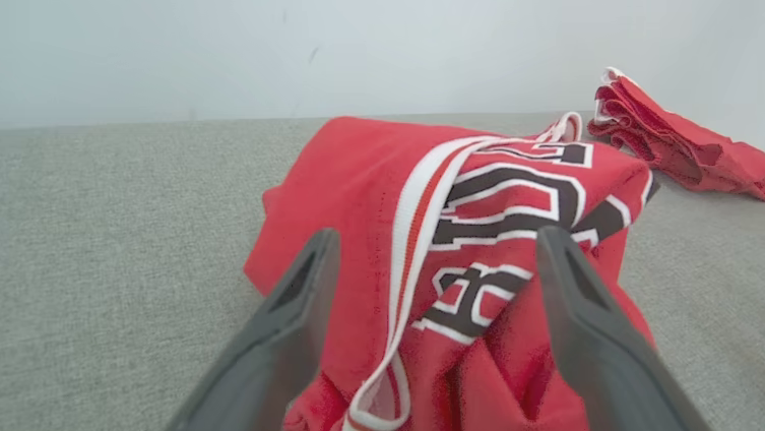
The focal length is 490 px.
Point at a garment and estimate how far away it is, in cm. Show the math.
Location: (709, 162)
Edge pixels: (672, 177), (701, 126)
Size in pixels = sqrt((701 - 672)^2 + (177 - 126)^2) = 59 px
Real size ≈ 4.6 cm
Distance = focal length * real size / size in pixels = 490 * 4.6 / 59 = 38.2 cm
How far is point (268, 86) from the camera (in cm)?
50.2
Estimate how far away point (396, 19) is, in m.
0.527
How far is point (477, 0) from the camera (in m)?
0.562
